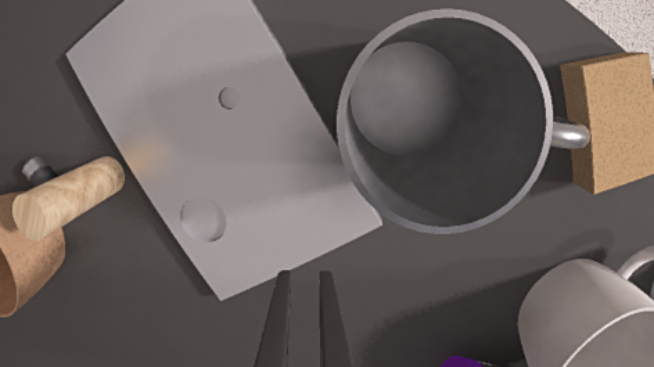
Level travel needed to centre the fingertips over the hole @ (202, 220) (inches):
3.1
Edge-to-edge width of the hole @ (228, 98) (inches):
0.5
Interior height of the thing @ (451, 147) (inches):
3.9
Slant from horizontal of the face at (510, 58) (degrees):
89
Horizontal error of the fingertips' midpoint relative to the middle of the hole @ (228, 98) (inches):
2.9
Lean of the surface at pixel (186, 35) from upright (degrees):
90
